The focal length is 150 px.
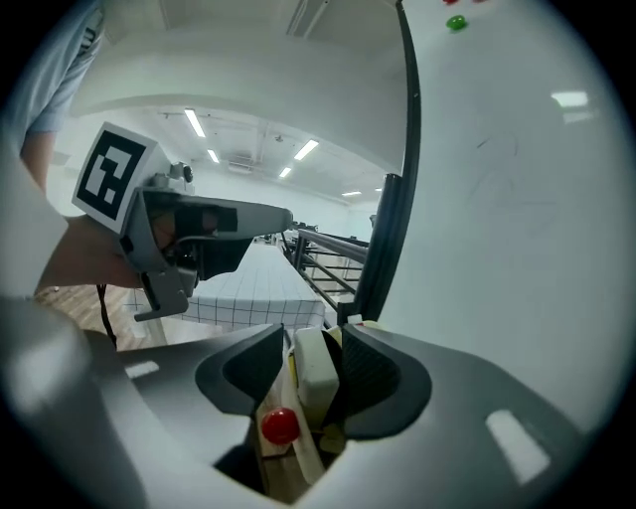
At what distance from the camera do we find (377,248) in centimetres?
16.5

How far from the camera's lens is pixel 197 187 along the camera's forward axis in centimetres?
468.2

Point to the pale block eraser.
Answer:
[313,373]

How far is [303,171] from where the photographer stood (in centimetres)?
519.1

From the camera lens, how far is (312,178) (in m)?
5.388

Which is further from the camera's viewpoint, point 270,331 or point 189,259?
point 189,259

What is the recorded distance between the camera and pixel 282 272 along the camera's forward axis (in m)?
0.942

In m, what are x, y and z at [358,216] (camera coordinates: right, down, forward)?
(1.562, -1.427, 5.645)

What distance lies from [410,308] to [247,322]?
25.20 inches

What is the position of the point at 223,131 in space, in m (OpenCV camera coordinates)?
(-2.738, -3.494, 3.188)

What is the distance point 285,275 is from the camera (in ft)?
2.988

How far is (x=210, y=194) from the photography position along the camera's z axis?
489.9 centimetres

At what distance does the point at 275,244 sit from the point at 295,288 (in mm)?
4473

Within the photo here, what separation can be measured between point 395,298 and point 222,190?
6.619 meters

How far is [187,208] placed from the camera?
0.283 feet

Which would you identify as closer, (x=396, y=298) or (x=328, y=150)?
(x=396, y=298)

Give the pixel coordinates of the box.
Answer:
(285,479)

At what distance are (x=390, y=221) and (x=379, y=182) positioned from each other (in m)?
5.798
